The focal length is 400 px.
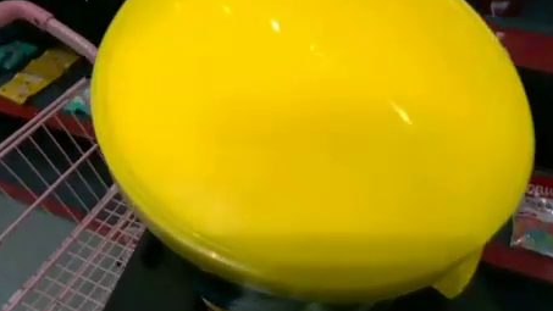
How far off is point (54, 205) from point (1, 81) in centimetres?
43.2

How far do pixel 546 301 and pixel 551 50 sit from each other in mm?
822

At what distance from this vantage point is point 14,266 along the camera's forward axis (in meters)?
1.15

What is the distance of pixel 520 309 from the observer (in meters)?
1.03

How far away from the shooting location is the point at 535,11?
0.53 m

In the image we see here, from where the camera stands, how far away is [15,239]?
119.1cm

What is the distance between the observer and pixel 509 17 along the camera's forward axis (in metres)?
0.52

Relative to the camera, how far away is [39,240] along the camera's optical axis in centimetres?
119.7

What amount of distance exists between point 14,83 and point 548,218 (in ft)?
4.11

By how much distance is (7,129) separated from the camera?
4.444ft

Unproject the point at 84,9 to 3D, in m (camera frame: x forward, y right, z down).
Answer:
(1.038, -0.516, -0.396)

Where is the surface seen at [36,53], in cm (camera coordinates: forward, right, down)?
(109.5, -69.0, -29.6)

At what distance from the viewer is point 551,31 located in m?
0.51

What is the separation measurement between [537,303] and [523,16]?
2.743 ft
